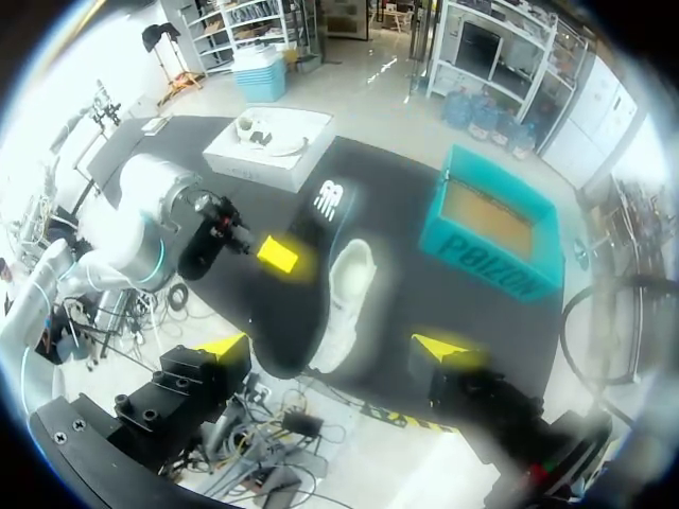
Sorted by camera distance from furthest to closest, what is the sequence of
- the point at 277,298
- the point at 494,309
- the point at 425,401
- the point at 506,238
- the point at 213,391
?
the point at 506,238 → the point at 494,309 → the point at 425,401 → the point at 277,298 → the point at 213,391

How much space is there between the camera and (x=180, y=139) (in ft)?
2.791

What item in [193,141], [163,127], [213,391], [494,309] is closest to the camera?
[213,391]

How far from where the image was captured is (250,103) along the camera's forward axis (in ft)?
7.188

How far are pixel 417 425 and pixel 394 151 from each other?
6.738 ft

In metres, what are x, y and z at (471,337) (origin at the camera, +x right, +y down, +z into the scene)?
(0.349, 0.203, 0.458)

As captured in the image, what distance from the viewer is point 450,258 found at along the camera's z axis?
0.513 metres

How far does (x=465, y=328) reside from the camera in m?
0.469

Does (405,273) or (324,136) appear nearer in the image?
(405,273)

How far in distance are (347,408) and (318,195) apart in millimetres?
1108

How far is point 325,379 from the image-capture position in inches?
17.85

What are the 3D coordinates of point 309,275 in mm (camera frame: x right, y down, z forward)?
(-25, 19, 237)

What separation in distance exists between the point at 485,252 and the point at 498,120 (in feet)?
7.217

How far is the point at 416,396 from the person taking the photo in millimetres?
422

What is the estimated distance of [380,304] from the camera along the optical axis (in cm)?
50.9

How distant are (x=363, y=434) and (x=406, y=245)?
1.045 metres

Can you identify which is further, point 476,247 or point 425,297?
point 425,297

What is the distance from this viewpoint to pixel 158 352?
117.8cm

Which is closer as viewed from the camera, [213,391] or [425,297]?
[213,391]

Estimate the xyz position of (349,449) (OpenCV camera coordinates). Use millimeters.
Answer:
(91, 1030, 869)

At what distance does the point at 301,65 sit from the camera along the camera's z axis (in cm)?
227.9

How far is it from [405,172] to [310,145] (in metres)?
0.308

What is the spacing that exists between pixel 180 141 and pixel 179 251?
1.045m
